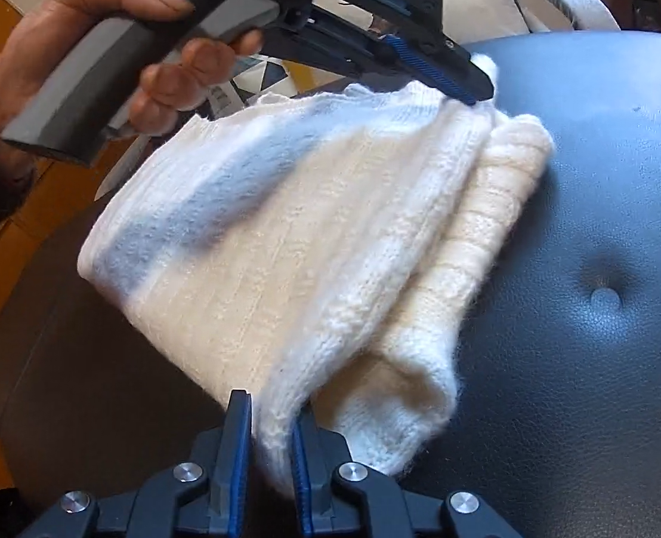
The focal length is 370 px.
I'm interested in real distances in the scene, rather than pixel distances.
<question>distance between the spot at pixel x=549, y=516 and the spot at pixel x=541, y=532?</question>
<answer>It's about 0.6 cm.</answer>
<question>Straight-line distance, the spot at pixel x=472, y=516 to the spot at pixel x=99, y=410?</question>
<answer>Roughly 22.5 cm in a straight line.</answer>
<question>please estimate depth for the spot at pixel x=99, y=410</question>
<answer>That's 18.9 cm.</answer>
<question>The spot at pixel x=239, y=497 from the spot at pixel x=86, y=184, distance?</question>
<answer>Straight line: 159.9 cm.</answer>
<question>What's the distance from my viewpoint to the spot at pixel x=541, y=532?</question>
<answer>The depth is 8.0 cm.</answer>
